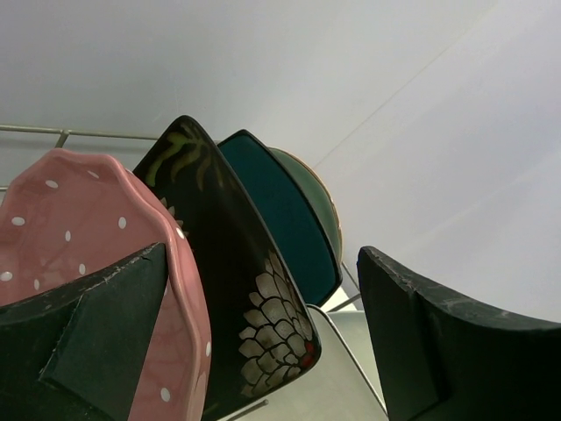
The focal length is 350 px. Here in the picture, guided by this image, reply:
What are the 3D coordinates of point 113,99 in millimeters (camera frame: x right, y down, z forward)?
(-124, -89, 265)

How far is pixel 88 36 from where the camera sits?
8.30 inches

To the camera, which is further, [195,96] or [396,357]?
[195,96]

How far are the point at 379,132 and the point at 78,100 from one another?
0.542 metres

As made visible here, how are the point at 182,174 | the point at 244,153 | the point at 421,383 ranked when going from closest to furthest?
the point at 421,383, the point at 182,174, the point at 244,153

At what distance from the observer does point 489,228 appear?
59.0 centimetres

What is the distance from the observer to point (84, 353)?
85 mm

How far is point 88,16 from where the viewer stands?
200 millimetres

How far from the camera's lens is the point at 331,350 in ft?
0.898

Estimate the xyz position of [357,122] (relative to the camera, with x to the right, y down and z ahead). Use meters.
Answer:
(0.158, -0.174, 0.651)

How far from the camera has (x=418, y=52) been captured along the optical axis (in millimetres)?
533

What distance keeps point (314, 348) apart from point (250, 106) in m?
0.289

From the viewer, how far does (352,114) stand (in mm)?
604

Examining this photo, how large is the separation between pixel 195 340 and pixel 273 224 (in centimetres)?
17.5

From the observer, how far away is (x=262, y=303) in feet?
0.736

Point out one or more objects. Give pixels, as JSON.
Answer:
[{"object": "pink plate", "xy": [79, 228]}]

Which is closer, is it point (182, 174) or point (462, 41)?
point (182, 174)

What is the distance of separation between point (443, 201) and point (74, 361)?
64.9 cm
